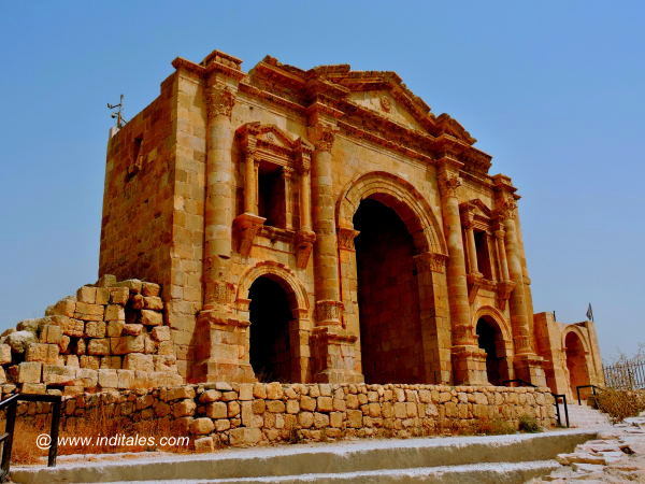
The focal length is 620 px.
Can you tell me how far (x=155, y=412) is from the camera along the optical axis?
28.7ft

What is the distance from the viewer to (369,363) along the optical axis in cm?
1962

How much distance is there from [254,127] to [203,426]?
8170 millimetres

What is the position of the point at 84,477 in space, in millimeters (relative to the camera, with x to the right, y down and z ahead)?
(-1972, 1945, 5148)

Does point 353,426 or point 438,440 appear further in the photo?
point 353,426

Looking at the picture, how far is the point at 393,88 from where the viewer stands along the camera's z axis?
1895cm

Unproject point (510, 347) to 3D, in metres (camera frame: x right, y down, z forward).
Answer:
(6.05, 3.42, 20.06)

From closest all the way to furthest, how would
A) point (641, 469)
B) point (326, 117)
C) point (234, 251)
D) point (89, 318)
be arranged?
point (641, 469) → point (89, 318) → point (234, 251) → point (326, 117)

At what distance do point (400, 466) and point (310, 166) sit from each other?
11.3 m

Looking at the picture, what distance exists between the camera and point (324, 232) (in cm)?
1527

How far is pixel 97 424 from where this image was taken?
891 cm

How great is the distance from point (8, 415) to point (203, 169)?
8.86 metres

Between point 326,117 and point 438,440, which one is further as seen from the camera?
point 326,117

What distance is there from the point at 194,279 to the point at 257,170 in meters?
3.16

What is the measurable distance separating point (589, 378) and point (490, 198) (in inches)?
300

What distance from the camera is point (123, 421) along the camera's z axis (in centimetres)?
905

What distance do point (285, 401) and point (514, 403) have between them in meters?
6.36

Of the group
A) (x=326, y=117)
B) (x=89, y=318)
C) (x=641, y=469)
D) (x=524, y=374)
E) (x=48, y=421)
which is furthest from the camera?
(x=524, y=374)

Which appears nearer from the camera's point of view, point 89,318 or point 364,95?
point 89,318

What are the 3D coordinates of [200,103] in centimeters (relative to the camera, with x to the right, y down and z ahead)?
(-278, -315, 1416)

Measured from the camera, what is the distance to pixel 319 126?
1605cm

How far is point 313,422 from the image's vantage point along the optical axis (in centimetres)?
947

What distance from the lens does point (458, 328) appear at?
1780 cm
